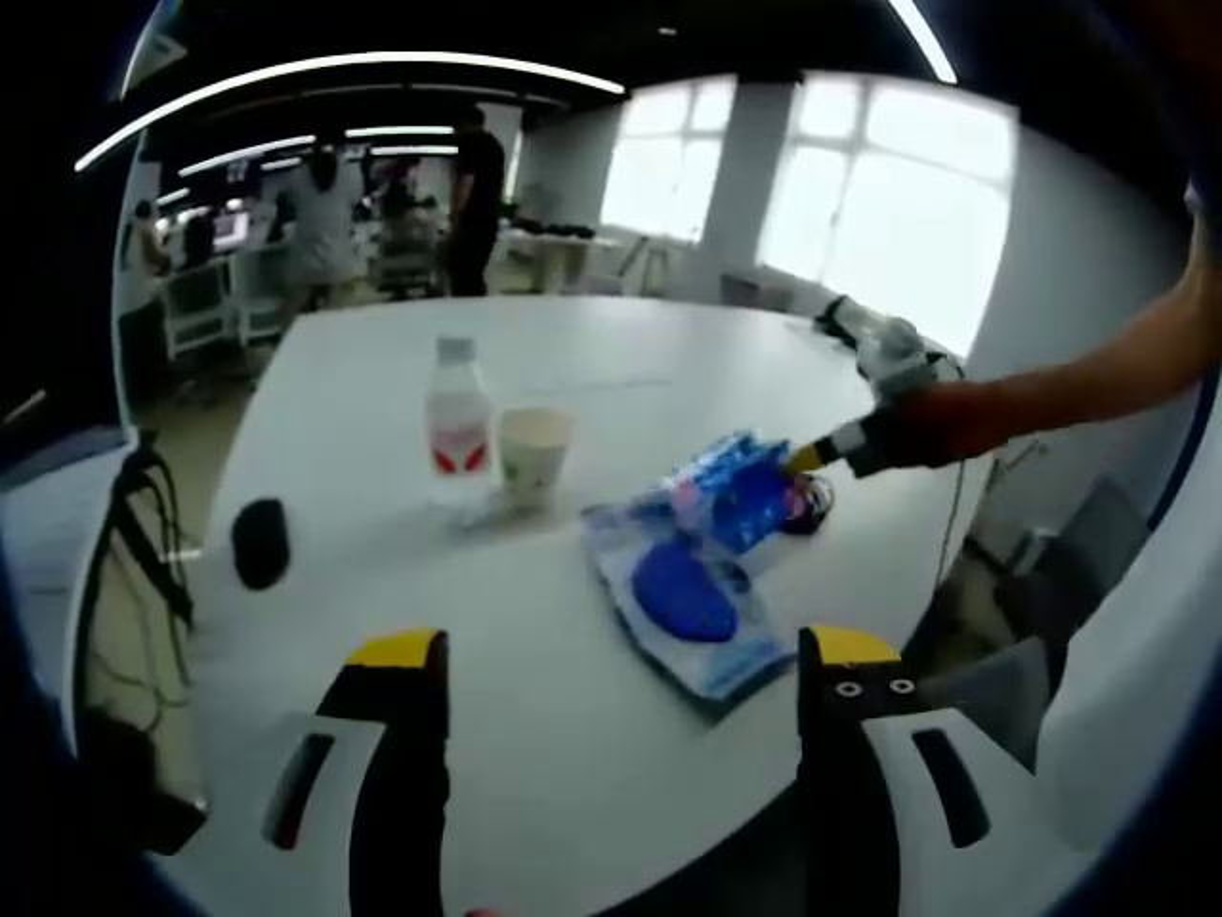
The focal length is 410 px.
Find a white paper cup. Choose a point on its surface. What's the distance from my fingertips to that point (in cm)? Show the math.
Where the fingertips would meet: at (616, 614), depth ≈ 12.4 cm
White paper cup: at (531, 434), depth ≈ 35.7 cm
Ahead = object depth − fingertip depth = 35.7 − 12.4 = 23.3 cm
Right of the fingertips ≈ -8.1 cm
Down from the fingertips ≈ -7.1 cm
Straight-line distance = √(ahead² + right² + down²) = √(23.3² + (-8.1)² + (-7.1)²) = 25.7 cm
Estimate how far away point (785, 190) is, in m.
2.389
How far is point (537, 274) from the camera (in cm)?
341.1
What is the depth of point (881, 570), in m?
0.402
